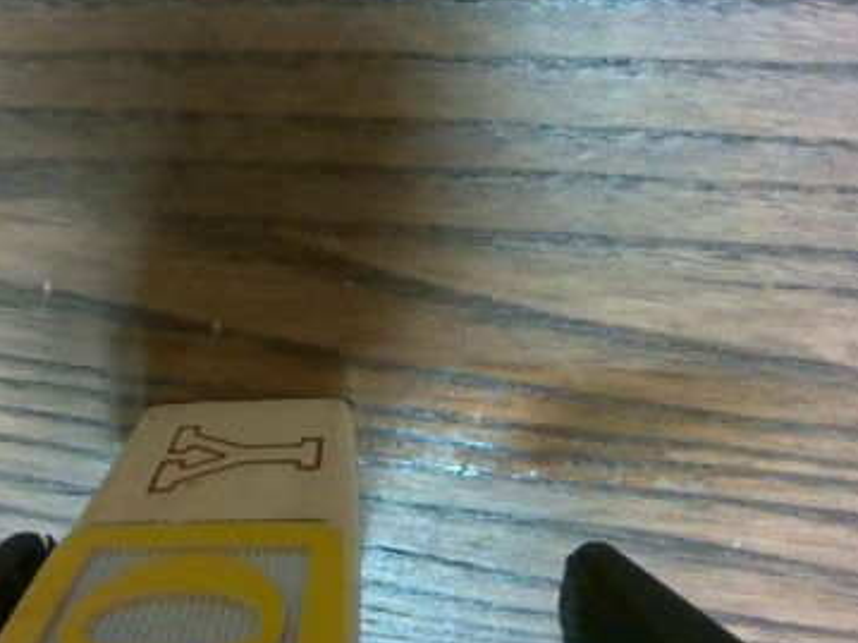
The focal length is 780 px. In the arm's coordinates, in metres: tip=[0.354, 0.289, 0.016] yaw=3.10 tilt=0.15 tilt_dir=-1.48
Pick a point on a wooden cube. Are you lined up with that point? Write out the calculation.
Wooden cube: pixel (213, 601)
Where the gripper would land: (335, 491)
Offset right in the picture: about -0.011 m
Offset up in the picture: about 0.014 m, after correcting for the viewing angle (in raw pixels, the point is below the landing spot)
Picture right, in the arm's axes = (cos(yaw), sin(yaw)) = (cos(3.10), sin(3.10)) = (-0.999, 0.042)
Picture up, in the arm's axes = (-sin(yaw), cos(yaw)) = (-0.042, -0.999)
Move = offset right * picture right + offset up * picture up = -0.011 * (-0.999, 0.042) + 0.014 * (-0.042, -0.999) = (0.010, -0.014) m
Goal = tip + move = (0.354, 0.289) + (0.010, -0.014) = (0.364, 0.275) m
Length of the move = sqrt(0.010^2 + (-0.014)^2) = 0.017 m
Lined up (within 0.02 m)? 0.017 < 0.02, so yes
